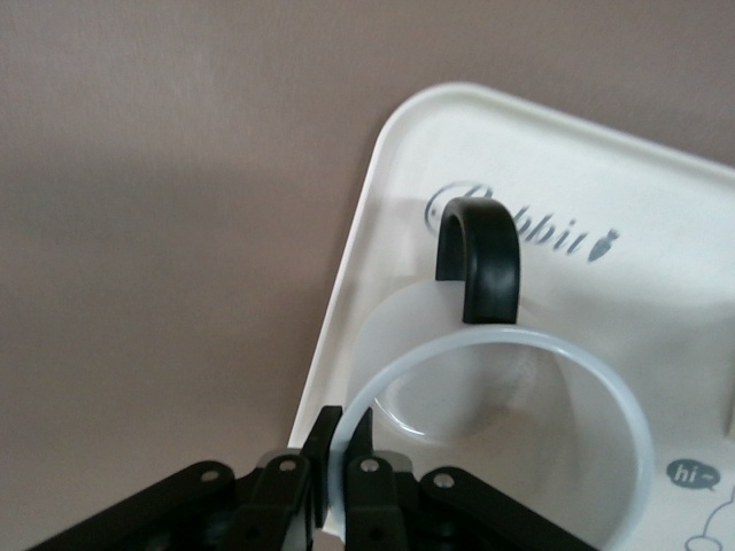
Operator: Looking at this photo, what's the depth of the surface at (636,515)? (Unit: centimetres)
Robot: 14 cm.
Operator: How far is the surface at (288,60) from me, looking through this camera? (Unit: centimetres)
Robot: 19 cm.
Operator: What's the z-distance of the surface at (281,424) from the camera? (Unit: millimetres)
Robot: 224 mm.
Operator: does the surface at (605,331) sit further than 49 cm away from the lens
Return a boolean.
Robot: False
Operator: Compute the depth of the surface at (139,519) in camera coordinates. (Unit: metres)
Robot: 0.10 m.
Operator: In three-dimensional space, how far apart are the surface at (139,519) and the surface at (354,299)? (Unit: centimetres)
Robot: 12 cm.
